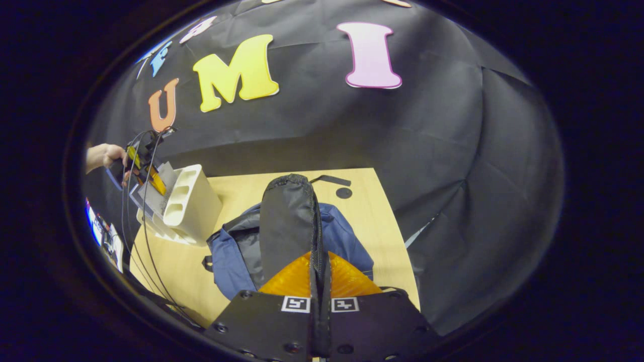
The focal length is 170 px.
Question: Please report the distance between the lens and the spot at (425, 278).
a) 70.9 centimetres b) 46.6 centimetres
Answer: a) 70.9 centimetres

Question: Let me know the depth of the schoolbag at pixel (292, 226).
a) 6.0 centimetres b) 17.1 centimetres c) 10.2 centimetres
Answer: b) 17.1 centimetres

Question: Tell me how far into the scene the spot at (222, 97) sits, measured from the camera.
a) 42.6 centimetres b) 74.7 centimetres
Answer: a) 42.6 centimetres

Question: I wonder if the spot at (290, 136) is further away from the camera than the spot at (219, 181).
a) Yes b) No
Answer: b) No

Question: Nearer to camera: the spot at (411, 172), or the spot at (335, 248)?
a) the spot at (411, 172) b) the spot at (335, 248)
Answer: b) the spot at (335, 248)

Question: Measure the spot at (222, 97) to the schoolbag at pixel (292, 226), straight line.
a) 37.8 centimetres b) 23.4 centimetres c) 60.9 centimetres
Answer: c) 60.9 centimetres

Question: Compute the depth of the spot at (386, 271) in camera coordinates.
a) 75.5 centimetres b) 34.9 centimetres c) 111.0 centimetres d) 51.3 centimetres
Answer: b) 34.9 centimetres

